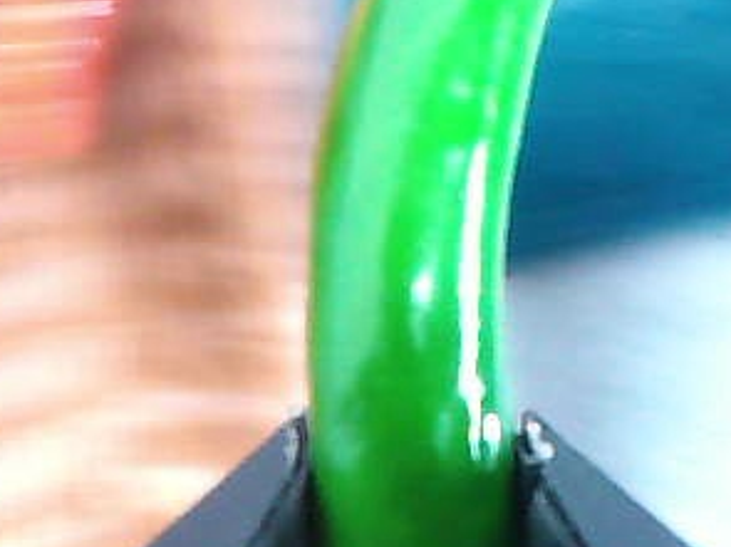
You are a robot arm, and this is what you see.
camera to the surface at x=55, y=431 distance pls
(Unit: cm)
Roughly 27.1cm from the viewpoint.
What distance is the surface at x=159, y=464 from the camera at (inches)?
Roughly 11.1in.
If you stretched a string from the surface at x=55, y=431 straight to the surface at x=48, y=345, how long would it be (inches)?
About 0.8in.
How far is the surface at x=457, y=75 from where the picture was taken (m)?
Roughly 0.116m.
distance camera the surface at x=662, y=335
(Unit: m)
The camera is 0.364m from the surface at x=662, y=335.
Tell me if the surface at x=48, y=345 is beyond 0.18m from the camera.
Yes.
